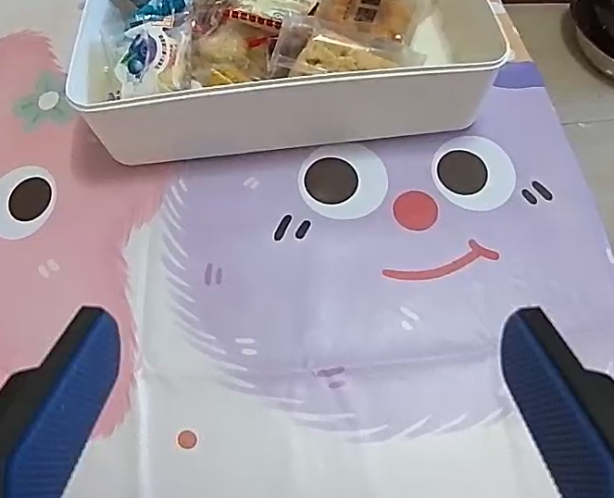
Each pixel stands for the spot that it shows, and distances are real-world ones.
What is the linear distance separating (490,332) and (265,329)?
0.15 meters

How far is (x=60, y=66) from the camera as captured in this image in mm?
476

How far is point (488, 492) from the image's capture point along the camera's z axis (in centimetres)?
31.7

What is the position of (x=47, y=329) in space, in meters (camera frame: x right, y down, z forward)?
(-0.183, 0.063, 0.372)

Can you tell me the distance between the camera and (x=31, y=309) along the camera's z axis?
1.240 feet

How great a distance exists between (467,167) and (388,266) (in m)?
0.10

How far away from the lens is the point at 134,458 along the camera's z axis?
1.100 feet

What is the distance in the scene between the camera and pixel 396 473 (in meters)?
0.33

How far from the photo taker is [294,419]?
1.127 feet

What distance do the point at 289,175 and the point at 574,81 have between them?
1.16m

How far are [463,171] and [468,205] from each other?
3.0cm

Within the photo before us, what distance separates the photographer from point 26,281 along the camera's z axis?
38.7 cm

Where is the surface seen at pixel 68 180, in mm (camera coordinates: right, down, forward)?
(-190, -51, 423)

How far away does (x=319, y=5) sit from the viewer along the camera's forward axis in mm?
443

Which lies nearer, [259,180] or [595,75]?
[259,180]

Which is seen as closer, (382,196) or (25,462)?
(25,462)

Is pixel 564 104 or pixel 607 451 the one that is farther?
pixel 564 104
